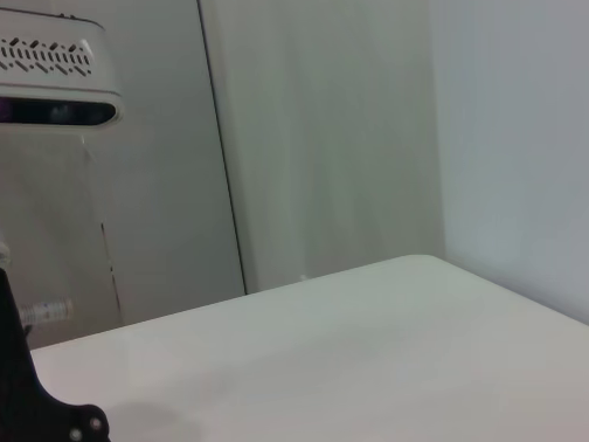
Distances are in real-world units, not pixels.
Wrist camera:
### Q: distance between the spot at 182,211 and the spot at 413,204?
About 106.9 cm apart.

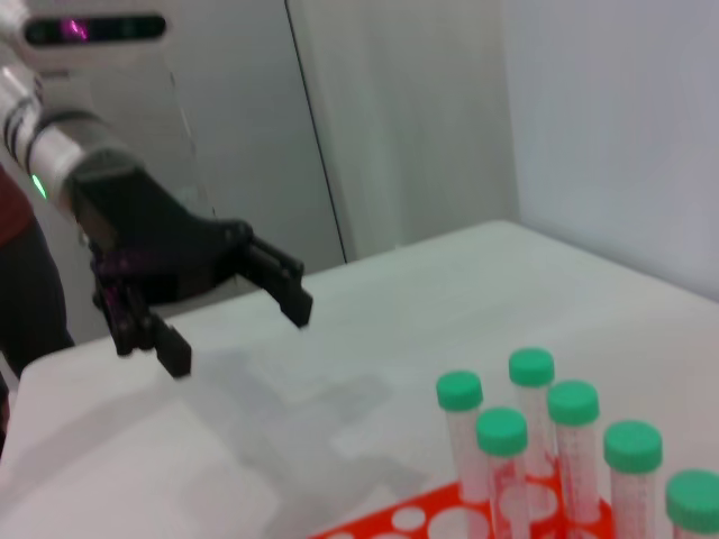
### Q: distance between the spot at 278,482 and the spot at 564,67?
About 52.4 cm apart.

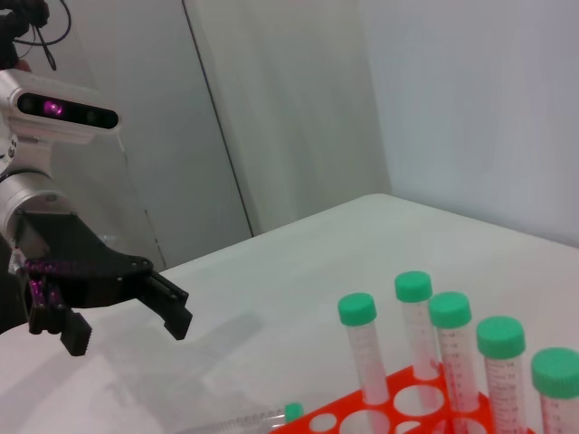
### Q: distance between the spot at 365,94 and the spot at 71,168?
About 128.9 cm apart.

